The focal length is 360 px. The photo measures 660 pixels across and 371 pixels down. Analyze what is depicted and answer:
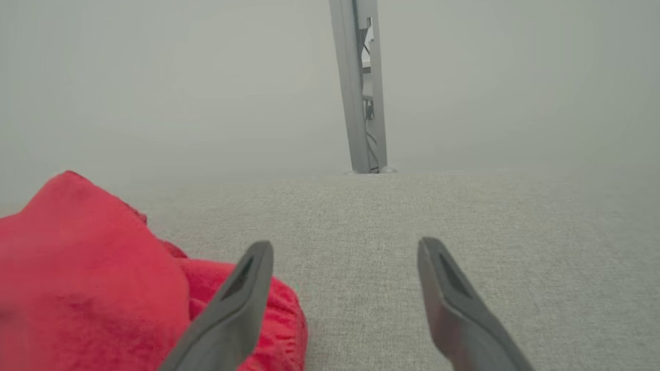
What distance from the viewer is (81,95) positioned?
0.74m

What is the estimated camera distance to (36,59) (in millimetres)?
723

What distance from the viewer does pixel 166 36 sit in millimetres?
658

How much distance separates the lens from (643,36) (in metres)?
0.52

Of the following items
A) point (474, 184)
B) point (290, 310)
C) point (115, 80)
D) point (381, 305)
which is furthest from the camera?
point (115, 80)

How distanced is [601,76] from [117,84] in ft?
2.79

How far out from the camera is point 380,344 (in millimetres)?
184

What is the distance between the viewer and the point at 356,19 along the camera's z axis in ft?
1.98

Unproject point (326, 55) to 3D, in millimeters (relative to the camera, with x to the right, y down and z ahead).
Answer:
(-5, -219, 628)

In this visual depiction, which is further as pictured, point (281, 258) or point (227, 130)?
point (227, 130)

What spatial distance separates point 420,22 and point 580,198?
397 mm

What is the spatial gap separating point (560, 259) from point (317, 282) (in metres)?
0.16

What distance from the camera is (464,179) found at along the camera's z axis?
13.79 inches

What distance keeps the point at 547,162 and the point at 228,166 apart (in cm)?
61.3

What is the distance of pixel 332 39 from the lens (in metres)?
0.62

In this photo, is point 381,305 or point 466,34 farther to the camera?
point 466,34

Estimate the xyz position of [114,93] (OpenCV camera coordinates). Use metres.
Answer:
(-0.420, -0.179, 0.728)
